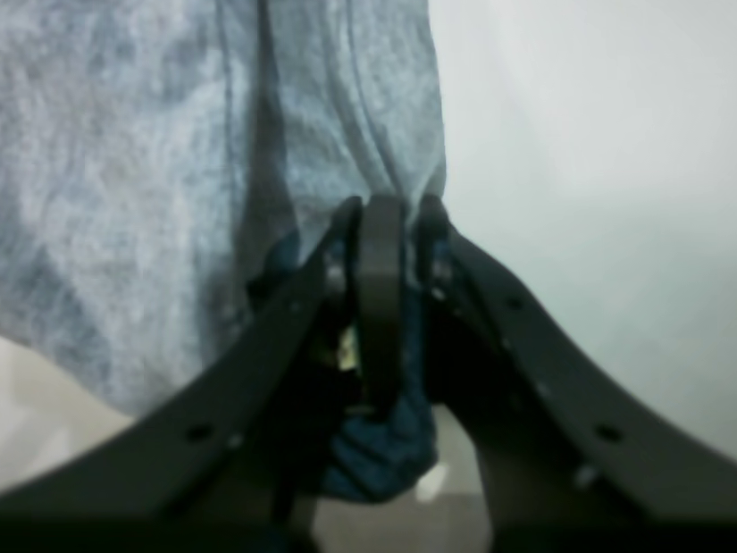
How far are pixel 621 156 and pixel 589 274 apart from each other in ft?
0.094

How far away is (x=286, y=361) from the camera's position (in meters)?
0.074

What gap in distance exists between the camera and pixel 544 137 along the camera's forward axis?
0.108m

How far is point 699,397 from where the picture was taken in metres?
0.115

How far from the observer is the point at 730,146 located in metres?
0.102

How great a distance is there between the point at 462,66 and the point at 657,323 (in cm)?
7.8

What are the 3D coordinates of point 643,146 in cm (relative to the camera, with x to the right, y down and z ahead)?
(6.4, -3.0, 10.5)

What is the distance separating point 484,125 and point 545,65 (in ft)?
0.062

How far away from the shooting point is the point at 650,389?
11.6cm

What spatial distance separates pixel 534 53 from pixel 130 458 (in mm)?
106

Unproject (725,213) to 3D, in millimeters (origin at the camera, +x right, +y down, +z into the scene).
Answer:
(84, -15, 105)

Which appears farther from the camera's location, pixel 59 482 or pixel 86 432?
pixel 86 432

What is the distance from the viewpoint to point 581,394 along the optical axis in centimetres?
6.1

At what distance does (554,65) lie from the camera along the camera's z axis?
0.105 meters

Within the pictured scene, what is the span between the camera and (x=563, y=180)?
11.0 cm

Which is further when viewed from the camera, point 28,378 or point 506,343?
point 28,378
